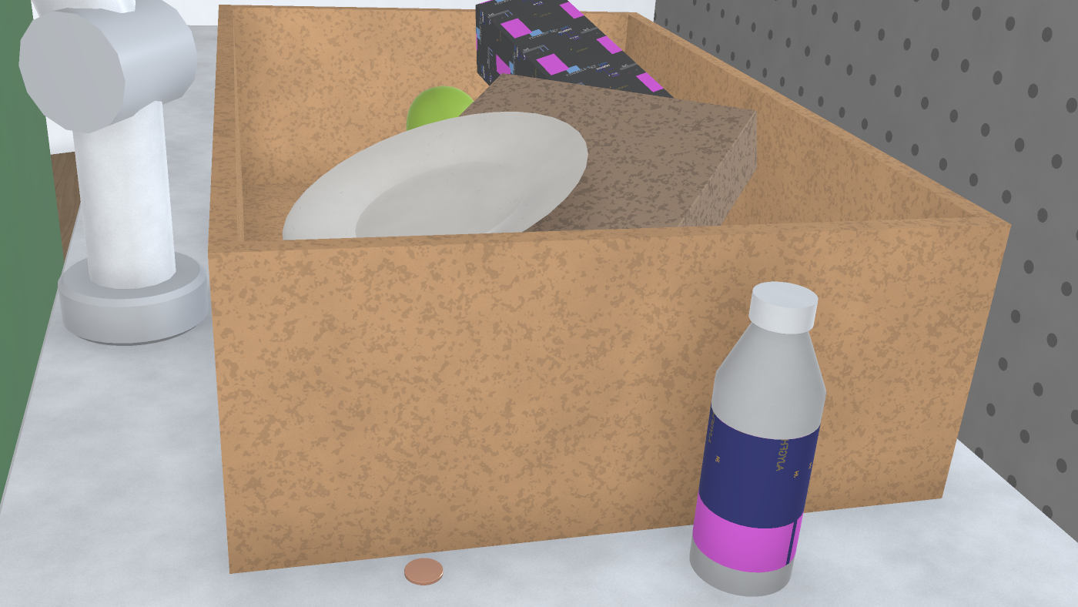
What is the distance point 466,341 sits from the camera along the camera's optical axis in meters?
0.52

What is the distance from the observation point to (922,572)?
576 mm

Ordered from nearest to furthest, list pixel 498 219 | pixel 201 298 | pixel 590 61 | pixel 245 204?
pixel 498 219 < pixel 201 298 < pixel 590 61 < pixel 245 204

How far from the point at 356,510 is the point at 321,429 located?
0.165 ft

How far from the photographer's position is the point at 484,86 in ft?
3.53

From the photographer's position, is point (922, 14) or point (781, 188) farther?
point (922, 14)

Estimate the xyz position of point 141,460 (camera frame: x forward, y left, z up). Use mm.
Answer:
(626, 226, -89)

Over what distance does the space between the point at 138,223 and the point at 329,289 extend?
0.30 meters

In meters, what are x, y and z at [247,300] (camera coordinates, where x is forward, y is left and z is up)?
(0.484, 0.128, 0.002)

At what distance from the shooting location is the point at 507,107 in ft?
2.48

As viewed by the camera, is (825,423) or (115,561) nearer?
(115,561)

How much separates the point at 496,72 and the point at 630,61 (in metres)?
0.12

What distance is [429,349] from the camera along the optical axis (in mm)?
517

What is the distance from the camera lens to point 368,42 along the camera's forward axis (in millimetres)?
1031

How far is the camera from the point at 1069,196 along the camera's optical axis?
3.372 ft

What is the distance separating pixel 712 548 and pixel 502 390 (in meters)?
0.13

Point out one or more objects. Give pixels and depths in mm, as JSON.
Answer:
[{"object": "plate", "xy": [446, 180], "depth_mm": 678}]

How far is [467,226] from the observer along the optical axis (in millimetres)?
624
